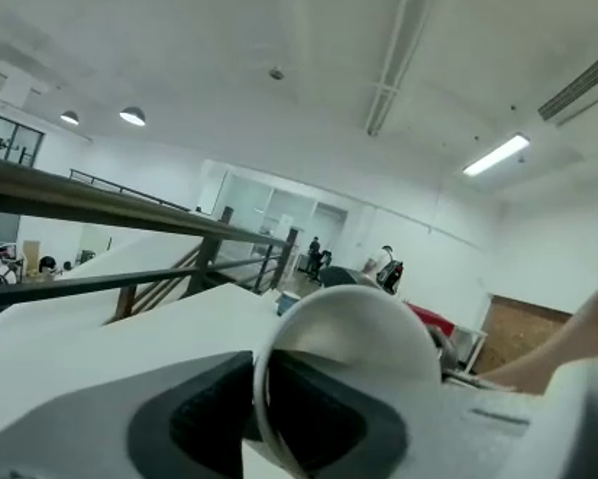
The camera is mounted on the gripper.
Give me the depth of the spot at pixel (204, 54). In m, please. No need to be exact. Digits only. 2.9
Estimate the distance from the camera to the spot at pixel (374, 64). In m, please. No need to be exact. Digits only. 2.6
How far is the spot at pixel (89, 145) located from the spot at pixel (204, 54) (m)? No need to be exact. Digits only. 4.5
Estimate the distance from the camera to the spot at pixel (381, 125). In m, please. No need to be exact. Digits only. 3.7
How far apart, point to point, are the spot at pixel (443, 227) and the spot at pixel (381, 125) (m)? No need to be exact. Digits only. 2.3
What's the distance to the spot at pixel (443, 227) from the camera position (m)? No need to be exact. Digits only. 4.0
